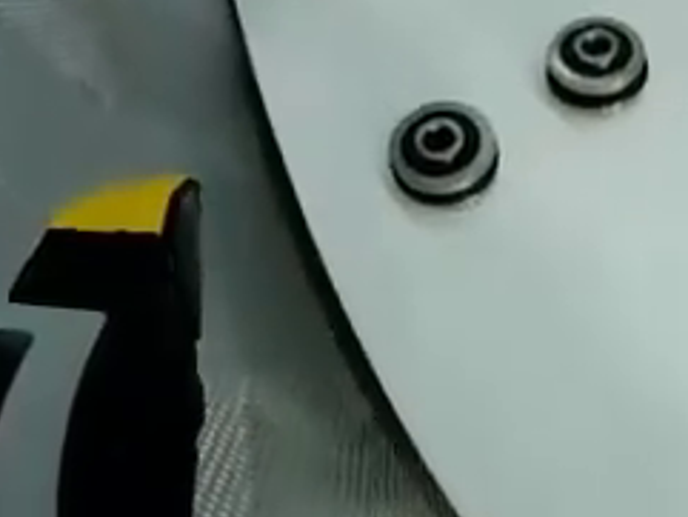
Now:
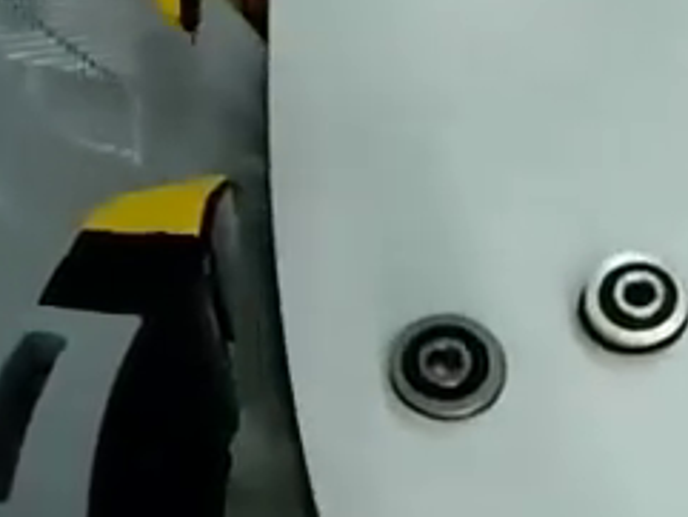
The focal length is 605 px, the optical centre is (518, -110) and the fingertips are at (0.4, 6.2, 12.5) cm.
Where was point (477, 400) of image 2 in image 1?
[473, 173]
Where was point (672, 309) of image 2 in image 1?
[629, 55]
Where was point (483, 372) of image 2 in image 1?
[475, 144]
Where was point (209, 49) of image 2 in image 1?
out of view
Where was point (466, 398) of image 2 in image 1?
[463, 171]
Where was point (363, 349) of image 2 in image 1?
[364, 159]
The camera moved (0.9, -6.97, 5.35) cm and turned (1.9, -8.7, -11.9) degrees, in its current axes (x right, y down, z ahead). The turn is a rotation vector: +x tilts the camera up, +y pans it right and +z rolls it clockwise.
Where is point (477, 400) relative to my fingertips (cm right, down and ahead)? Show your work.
Match in image 1: (473, 173)
Lens distortion: too large to triangulate
Depth by eye ≈ 15.5 cm
Right of the camera ≈ -1.4 cm
Down from the camera ≈ 17.8 cm
Offset = (right, down, depth) - fingertips = (-1.4, 17.8, 15.5) - (0.4, 6.2, 12.5) = (-1.8, 11.6, 3.0) cm
Would the fingertips close on that exact spot? no
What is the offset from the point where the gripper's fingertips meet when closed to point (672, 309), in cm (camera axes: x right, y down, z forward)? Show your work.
Match in image 1: (629, 55)
Lens distortion: too large to triangulate
Depth by eye ≈ 18.7 cm
Right of the camera ≈ 5.9 cm
Down from the camera ≈ 16.1 cm
Offset = (right, down, depth) - fingertips = (5.9, 16.1, 18.7) - (0.4, 6.2, 12.5) = (5.5, 9.9, 6.2) cm
Would the fingertips close on that exact spot? no
